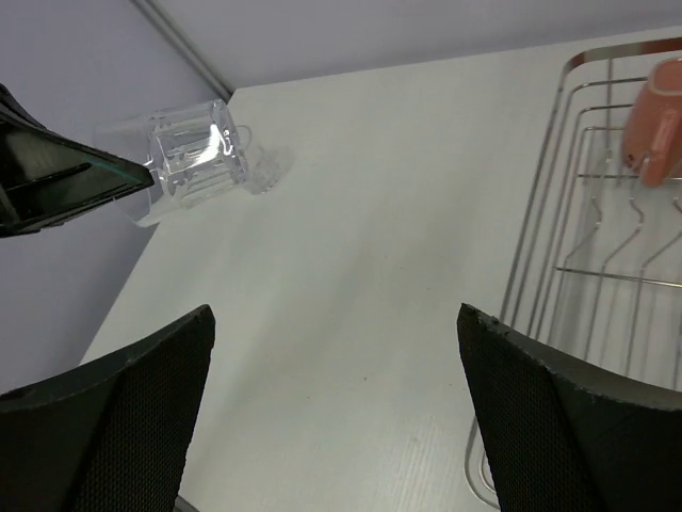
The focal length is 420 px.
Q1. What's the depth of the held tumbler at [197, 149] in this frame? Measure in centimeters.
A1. ~28.8 cm

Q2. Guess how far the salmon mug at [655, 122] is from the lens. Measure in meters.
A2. ~0.340 m

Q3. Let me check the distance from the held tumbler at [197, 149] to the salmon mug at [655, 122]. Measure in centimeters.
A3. ~36.5 cm

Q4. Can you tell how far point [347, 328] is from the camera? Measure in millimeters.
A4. ~500 mm

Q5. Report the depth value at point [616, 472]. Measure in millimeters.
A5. ~63 mm

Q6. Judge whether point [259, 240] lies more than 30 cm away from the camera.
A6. yes

